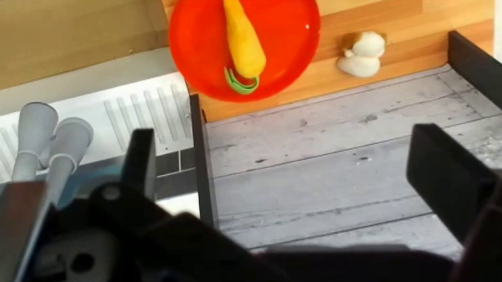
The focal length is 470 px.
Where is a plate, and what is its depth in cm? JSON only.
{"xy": [288, 21], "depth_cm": 56.7}
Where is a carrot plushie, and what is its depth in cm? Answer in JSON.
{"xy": [243, 36], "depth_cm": 54.0}
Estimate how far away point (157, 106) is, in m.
0.647
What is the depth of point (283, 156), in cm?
55.2
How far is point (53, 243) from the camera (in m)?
0.108
